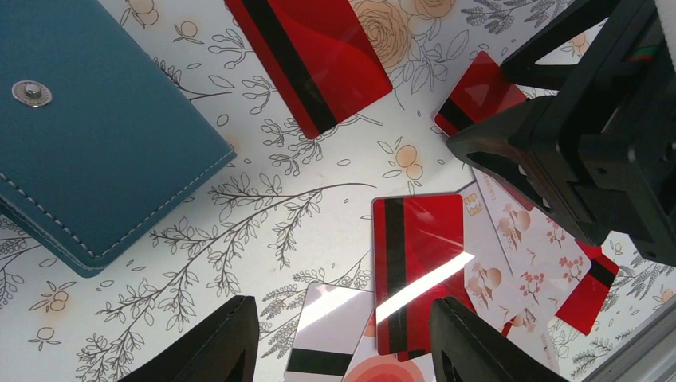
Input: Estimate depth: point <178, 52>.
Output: 15.1 cm
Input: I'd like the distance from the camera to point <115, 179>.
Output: 11.1 cm
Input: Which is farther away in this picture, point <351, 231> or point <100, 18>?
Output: point <351, 231>
